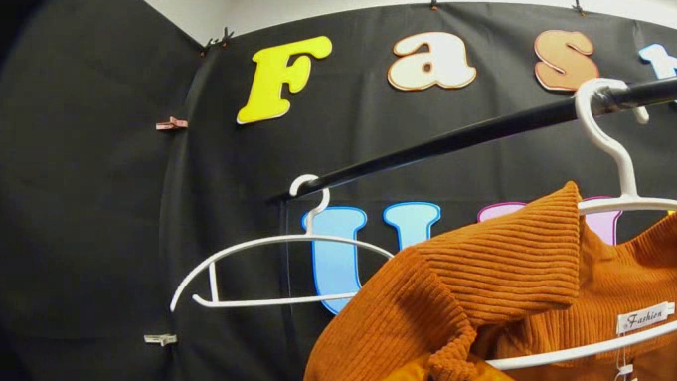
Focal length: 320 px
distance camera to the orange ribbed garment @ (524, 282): 10.2 cm.
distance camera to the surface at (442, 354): 10.7 cm.
